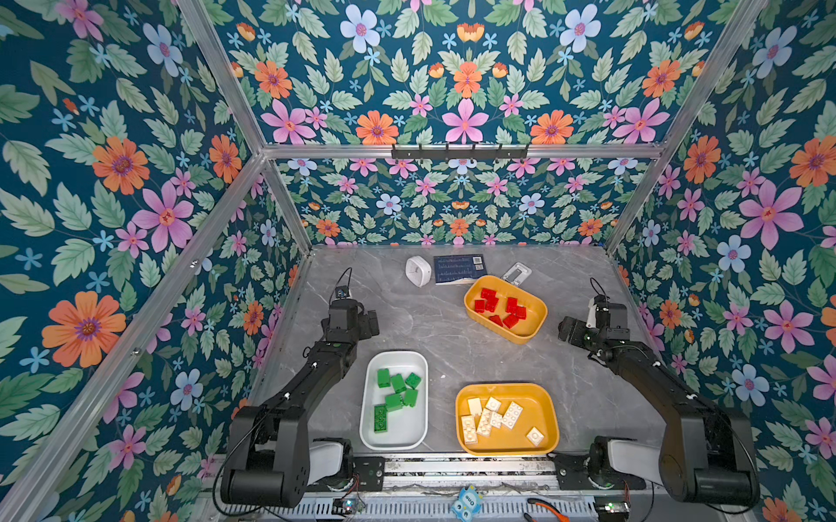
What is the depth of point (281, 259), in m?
1.099
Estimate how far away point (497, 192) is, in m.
1.077
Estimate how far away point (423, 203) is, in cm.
111.8
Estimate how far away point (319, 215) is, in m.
1.148
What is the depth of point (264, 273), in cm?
101.0
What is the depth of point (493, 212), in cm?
114.8
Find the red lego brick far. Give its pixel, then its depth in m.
(489, 296), 1.052 m
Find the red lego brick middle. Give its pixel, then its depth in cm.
(511, 303), 103.5 cm
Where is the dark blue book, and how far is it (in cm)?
(448, 269), 113.9 cm
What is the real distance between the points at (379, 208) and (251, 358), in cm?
62.1
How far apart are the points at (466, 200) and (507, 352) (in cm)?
52.5
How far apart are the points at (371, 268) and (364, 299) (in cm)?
13.4
